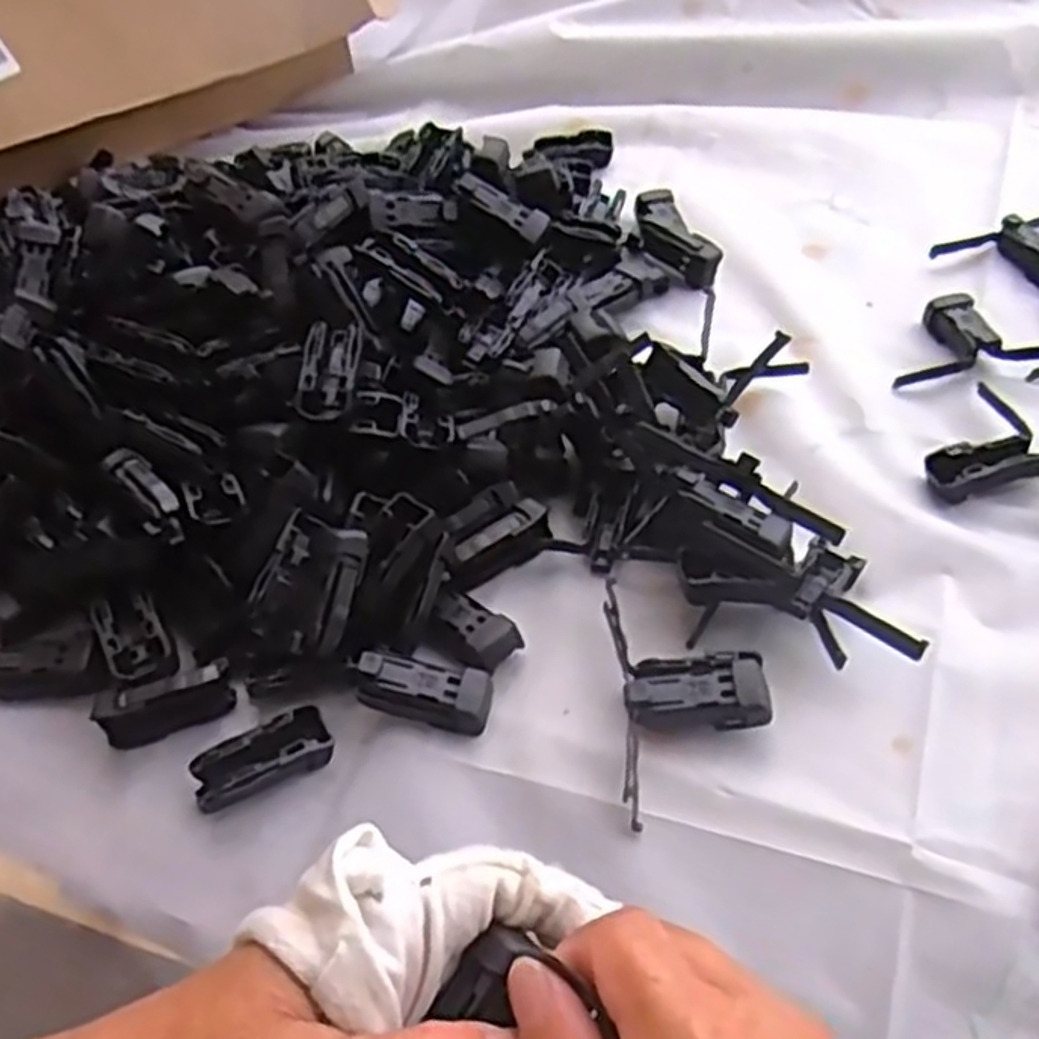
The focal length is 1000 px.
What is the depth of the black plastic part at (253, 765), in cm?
34.8
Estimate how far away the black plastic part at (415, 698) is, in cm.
35.7
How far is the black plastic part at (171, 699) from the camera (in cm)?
36.1
